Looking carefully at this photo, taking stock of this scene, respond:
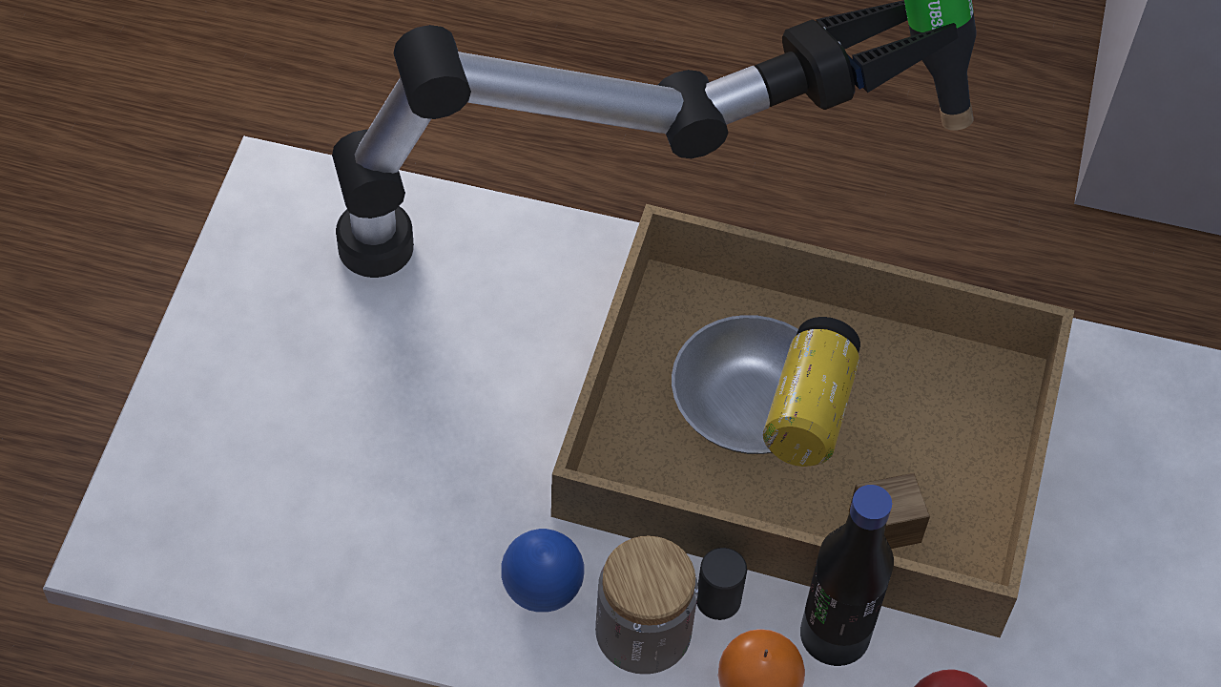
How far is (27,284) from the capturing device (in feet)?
9.699

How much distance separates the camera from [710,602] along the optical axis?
1771mm

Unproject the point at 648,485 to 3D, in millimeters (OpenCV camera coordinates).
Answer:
(33, 125, 1862)

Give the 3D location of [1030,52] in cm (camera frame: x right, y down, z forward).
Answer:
(65.0, -44.9, 325.5)

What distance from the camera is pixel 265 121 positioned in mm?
3131

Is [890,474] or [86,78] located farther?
[86,78]

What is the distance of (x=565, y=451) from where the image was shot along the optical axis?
5.886 feet

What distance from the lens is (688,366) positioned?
6.249ft

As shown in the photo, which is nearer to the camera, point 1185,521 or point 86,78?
point 1185,521

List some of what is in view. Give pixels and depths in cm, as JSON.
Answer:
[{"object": "bowl", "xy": [732, 379], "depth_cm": 192.1}, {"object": "jar", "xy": [813, 392], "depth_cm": 179.2}]

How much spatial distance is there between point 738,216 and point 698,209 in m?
0.059

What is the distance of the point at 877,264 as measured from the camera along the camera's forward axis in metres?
1.913

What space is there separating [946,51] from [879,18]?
7.3cm

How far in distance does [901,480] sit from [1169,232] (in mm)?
1407

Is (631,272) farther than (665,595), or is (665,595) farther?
(631,272)

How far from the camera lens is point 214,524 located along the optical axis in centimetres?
182.9

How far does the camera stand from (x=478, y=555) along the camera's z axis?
5.974 feet

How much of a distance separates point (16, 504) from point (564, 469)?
1.233 metres
